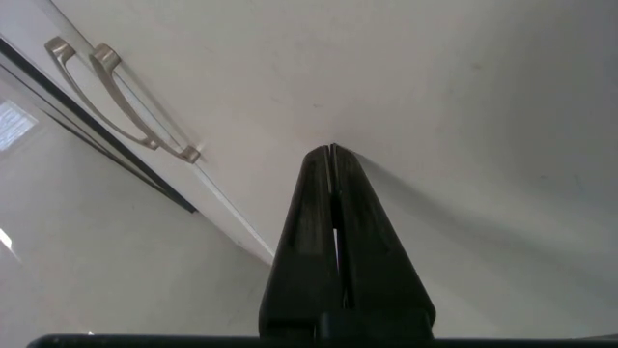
From this vantage point, how far off is the spot at pixel (97, 326) (cm)? Answer in JSON. Answer: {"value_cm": 91.5}
